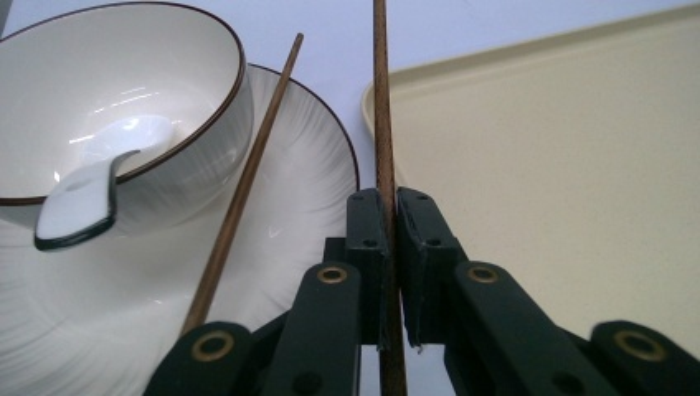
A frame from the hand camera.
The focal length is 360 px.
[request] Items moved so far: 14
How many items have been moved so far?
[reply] So far, 14 items have been moved.
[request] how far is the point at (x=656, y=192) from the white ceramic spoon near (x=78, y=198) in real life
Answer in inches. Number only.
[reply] 10.1
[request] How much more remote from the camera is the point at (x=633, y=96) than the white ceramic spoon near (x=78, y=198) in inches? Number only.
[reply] 5.6
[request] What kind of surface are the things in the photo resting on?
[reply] They are resting on a plain, pale bluish-white surface.
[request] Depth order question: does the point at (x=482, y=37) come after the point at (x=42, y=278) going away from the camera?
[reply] yes
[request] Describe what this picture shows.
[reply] A dark gripper holds a thin brown chopstick between a beige tray and a white plate that has another chopstick and a dark-rimmed bowl with a white spoon on it.
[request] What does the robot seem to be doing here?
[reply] It seems to be moving chopsticks, perhaps while setting or clearing the tableware.
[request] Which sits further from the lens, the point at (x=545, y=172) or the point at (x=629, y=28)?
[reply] point at (x=629, y=28)
